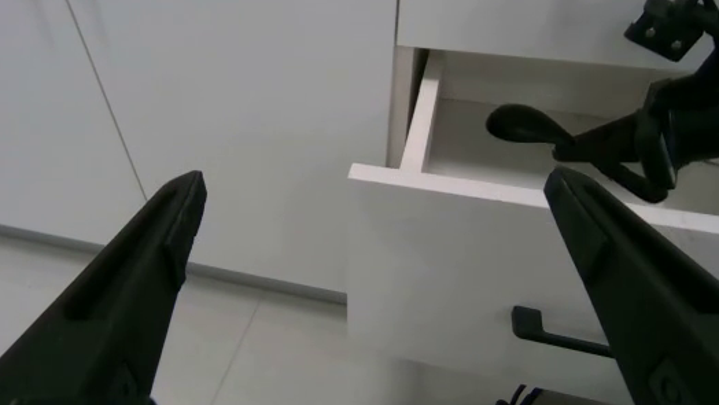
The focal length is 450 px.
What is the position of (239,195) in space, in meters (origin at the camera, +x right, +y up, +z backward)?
(-0.173, 0.009, -0.642)

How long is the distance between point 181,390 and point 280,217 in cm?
33.9

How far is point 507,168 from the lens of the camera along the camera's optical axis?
60.4 cm

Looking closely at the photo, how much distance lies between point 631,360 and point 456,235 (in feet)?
0.78

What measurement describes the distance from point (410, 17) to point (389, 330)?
12.07 inches

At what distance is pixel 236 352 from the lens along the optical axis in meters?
0.76

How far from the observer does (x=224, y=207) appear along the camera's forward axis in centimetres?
66.4

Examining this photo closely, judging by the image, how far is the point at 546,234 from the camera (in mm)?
314

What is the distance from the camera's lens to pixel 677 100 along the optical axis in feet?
1.09

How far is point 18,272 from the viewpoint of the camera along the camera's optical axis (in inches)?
34.03

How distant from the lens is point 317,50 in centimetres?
49.1

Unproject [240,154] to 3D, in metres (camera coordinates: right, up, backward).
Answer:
(-0.158, 0.063, -0.597)

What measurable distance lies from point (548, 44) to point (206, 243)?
55.7 cm

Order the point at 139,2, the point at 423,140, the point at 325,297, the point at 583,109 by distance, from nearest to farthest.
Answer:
the point at 423,140
the point at 139,2
the point at 583,109
the point at 325,297

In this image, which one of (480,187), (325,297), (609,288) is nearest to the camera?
(609,288)

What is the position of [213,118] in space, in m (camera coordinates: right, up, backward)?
(-0.187, 0.106, -0.572)

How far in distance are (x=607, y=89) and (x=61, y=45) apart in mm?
741

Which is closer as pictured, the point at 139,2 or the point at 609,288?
the point at 609,288

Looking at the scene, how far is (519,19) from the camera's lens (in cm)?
43.5

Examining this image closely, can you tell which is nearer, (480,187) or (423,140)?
(480,187)

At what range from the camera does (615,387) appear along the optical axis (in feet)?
1.32

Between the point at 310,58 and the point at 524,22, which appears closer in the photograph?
the point at 524,22

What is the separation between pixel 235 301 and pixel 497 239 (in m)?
0.62
